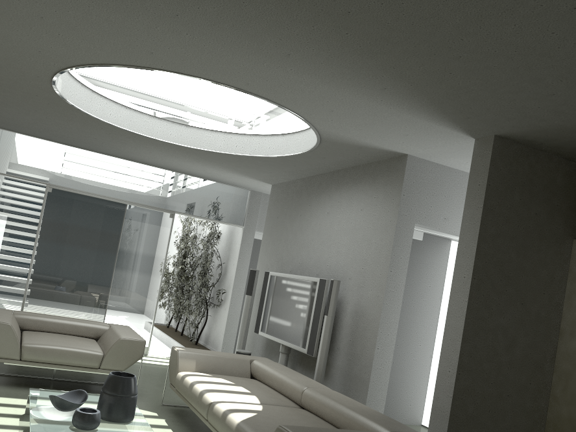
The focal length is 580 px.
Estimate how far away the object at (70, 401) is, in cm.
402.3
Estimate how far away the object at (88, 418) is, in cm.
370.2
